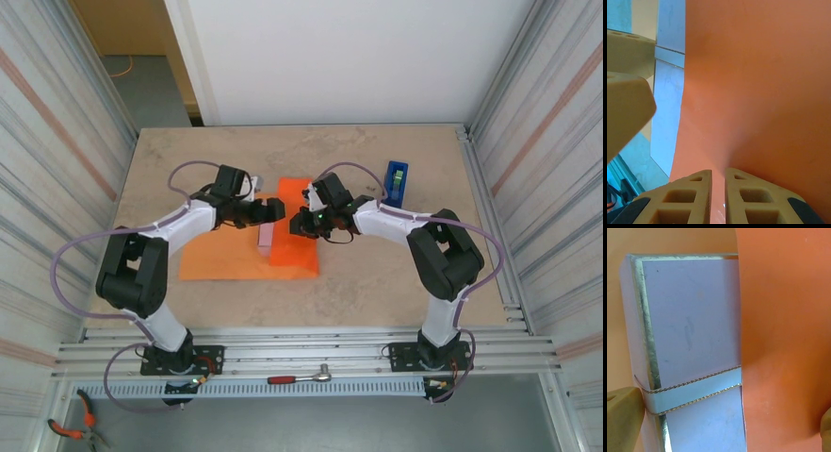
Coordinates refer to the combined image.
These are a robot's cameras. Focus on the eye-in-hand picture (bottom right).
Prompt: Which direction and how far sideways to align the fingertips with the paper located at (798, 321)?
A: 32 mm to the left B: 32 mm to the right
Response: B

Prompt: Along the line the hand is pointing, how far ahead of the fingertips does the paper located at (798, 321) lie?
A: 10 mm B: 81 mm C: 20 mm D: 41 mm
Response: D

